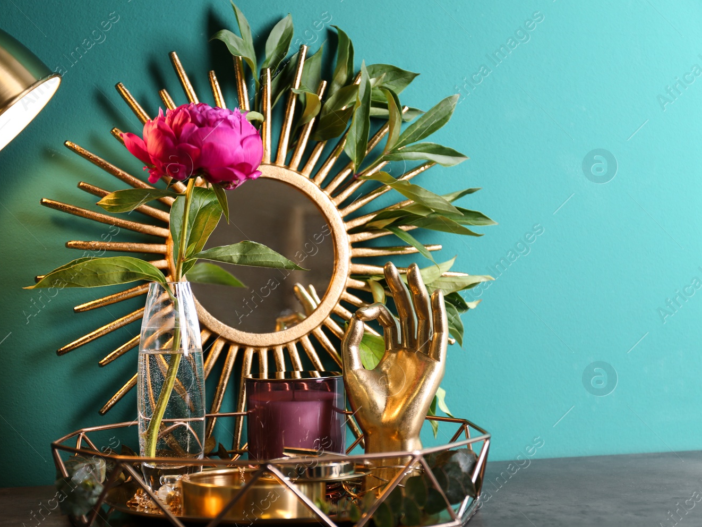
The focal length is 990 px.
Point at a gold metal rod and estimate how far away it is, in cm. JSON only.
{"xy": [105, 218], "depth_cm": 103.3}
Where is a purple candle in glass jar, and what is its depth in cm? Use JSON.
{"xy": [295, 415], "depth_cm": 90.9}
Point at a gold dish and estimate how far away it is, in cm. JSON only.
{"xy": [253, 499], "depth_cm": 80.2}
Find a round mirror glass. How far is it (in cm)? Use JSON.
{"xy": [280, 235], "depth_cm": 106.7}
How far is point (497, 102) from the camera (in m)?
1.172
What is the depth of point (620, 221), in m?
1.190
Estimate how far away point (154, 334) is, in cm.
90.3
